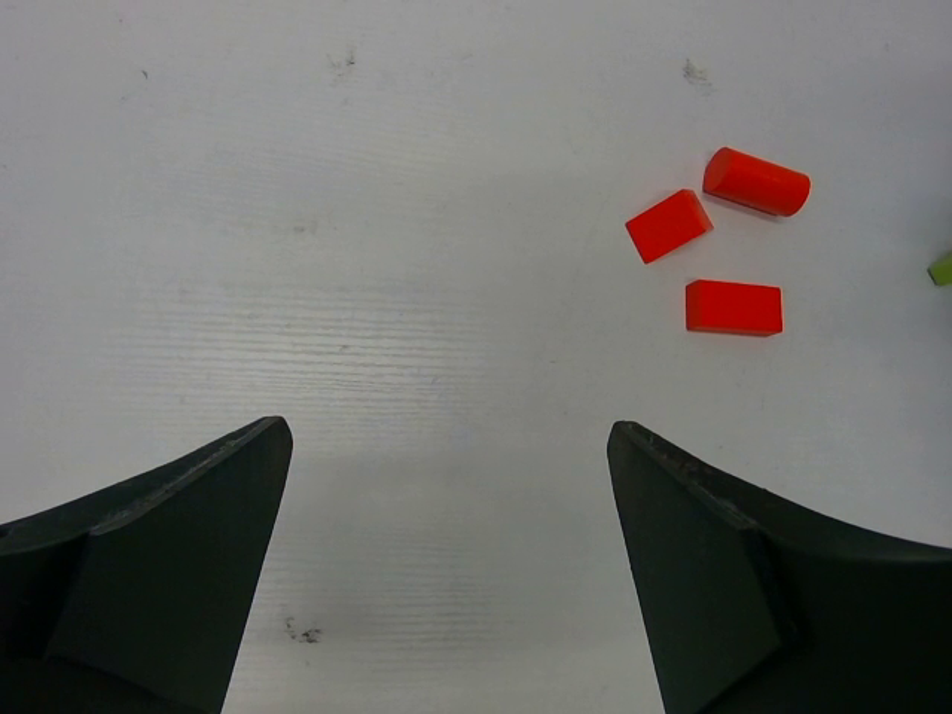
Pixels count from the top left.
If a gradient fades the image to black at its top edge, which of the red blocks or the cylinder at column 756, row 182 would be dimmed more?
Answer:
the cylinder
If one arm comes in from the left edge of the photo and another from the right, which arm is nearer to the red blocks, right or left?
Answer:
right
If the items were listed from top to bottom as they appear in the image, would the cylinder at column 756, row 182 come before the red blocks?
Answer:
yes
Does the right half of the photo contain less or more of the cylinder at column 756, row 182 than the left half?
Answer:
more
